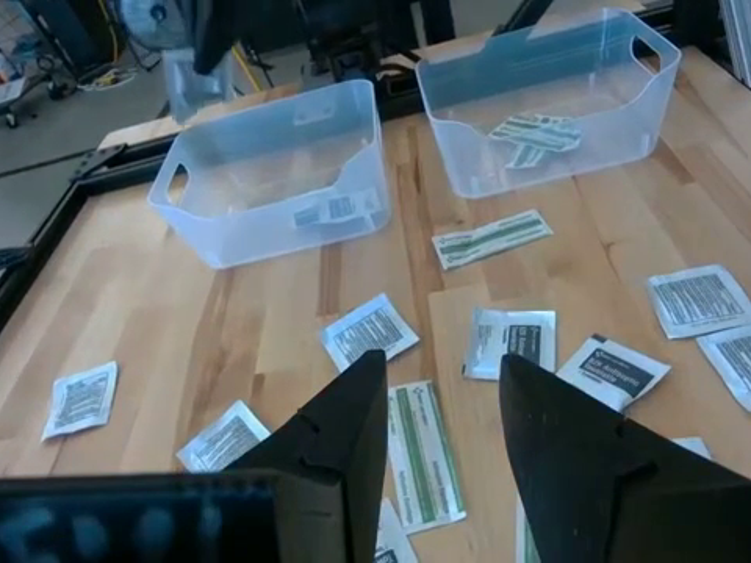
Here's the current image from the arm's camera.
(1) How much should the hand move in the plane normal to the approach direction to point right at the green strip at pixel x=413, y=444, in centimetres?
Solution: left: 0.4; down: 13.3
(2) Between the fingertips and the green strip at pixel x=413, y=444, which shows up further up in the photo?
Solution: the fingertips
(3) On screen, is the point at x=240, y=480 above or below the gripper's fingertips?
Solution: below
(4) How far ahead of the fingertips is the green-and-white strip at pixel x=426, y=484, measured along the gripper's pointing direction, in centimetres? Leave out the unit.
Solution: 12.8
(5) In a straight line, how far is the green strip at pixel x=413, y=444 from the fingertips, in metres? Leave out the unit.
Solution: 0.200
